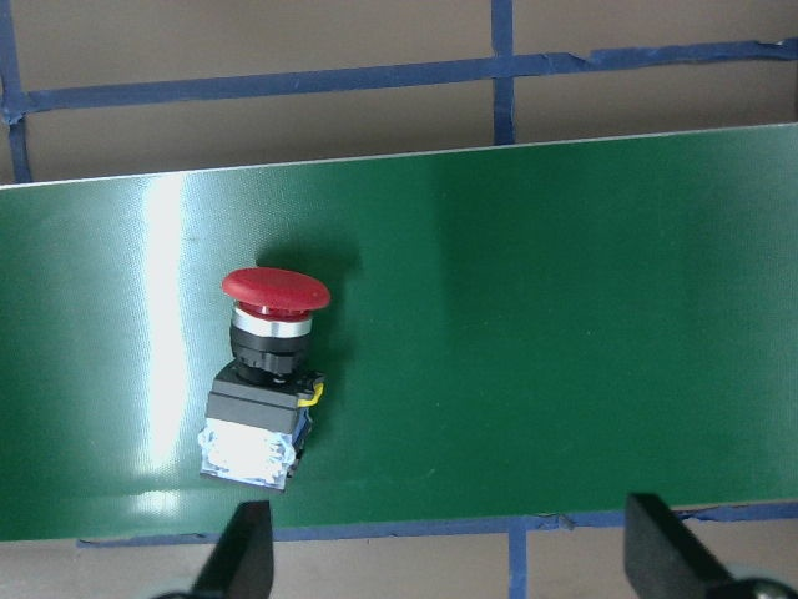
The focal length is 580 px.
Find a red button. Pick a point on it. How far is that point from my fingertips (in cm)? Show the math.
Where the fingertips would meet: pixel (444, 508), depth ~ 16.0 cm
Red button: pixel (278, 293), depth ~ 20.3 cm
Ahead = object depth - fingertip depth = 20.3 - 16.0 = 4.3 cm
Right of the fingertips ~ -5.5 cm
Down from the fingertips ~ -6.0 cm
Distance = sqrt(ahead**2 + right**2 + down**2) = sqrt(4.3**2 + (-5.5)**2 + (-6.0)**2) = 9.2 cm
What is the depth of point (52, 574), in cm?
33.4
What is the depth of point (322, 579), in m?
0.329
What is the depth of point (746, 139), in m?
0.215
